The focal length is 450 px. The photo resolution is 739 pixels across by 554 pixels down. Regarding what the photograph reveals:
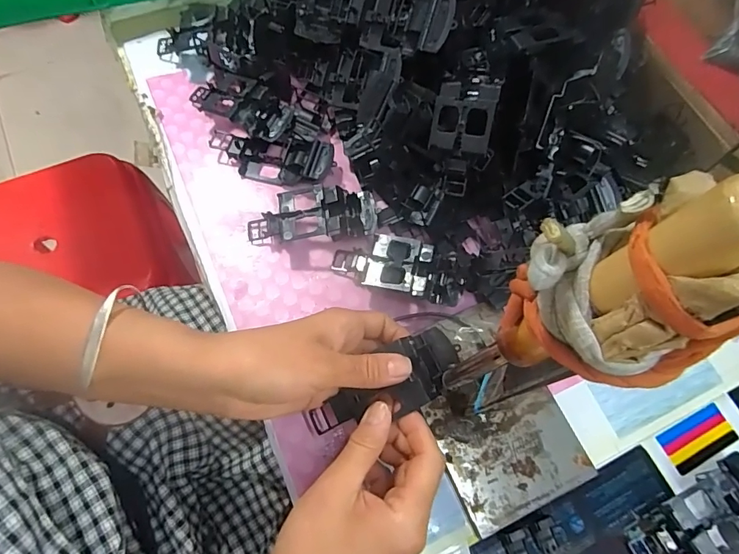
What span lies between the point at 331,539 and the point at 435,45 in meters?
0.331

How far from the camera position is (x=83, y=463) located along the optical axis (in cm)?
32.2

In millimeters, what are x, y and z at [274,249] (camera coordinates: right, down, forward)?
(-82, -24, 389)

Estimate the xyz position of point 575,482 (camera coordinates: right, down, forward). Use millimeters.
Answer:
(148, 148, 326)

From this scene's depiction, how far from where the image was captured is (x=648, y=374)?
144 millimetres

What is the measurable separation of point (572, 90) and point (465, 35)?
0.109 metres

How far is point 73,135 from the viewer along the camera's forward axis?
1.337 meters

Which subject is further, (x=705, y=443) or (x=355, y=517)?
(x=705, y=443)

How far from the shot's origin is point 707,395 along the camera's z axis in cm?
36.4

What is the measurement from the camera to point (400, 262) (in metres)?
0.361

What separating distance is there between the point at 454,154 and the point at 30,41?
5.552ft

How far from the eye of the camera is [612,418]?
35.6 centimetres

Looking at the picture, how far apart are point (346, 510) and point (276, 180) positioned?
0.280 metres

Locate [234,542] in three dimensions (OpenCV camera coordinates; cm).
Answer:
(-12.0, 23.7, 40.3)

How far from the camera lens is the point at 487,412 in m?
0.341

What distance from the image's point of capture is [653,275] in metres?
0.118

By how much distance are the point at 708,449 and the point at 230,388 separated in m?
0.361

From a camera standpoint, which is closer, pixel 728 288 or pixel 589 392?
pixel 728 288

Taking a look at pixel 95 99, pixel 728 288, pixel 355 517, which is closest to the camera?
pixel 728 288

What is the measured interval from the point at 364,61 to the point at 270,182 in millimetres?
133

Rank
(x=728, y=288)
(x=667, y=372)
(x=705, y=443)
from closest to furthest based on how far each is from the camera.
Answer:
1. (x=728, y=288)
2. (x=667, y=372)
3. (x=705, y=443)

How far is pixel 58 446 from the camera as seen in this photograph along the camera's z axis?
0.322 meters
